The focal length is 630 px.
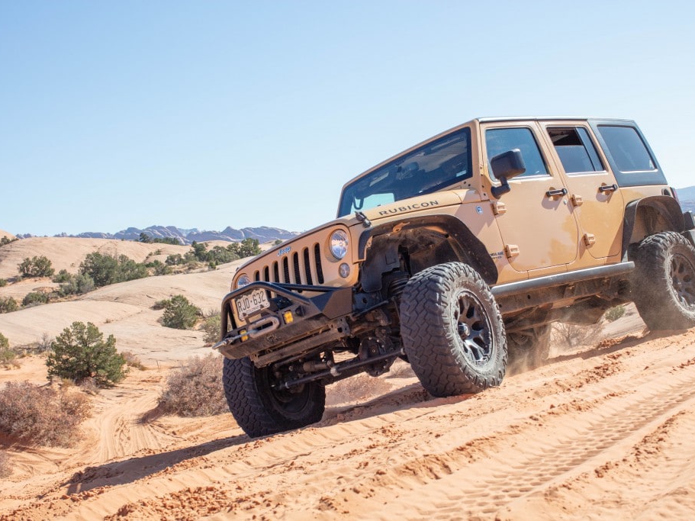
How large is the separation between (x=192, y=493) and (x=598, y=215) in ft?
15.3

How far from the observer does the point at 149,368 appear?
16480mm

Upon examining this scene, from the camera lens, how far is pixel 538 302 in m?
5.56

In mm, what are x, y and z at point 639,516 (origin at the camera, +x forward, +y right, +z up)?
(2037, 957, -840)

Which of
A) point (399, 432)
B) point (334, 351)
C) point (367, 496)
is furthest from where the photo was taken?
point (334, 351)

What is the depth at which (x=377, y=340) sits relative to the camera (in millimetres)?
4996

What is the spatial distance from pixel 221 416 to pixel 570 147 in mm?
6497

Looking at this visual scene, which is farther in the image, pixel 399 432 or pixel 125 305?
pixel 125 305

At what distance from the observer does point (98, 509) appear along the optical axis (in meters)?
3.08

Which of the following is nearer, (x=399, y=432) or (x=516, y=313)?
(x=399, y=432)

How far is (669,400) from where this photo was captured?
3.67m

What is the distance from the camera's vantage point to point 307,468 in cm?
324

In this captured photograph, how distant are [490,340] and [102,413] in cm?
904

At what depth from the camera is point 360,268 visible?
4.55 m

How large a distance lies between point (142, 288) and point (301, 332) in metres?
35.7

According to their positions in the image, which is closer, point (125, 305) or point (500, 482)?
point (500, 482)

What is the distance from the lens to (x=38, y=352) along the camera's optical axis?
18.3 meters

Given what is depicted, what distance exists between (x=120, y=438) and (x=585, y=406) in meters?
7.85

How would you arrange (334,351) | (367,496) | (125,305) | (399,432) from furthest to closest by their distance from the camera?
(125,305), (334,351), (399,432), (367,496)

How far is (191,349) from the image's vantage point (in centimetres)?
1969

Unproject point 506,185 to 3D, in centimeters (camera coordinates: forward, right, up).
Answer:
(522, 133, 62)

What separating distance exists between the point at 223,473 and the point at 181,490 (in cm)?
38

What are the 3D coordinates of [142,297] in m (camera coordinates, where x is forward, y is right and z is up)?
(36.02, -11.66, -2.13)
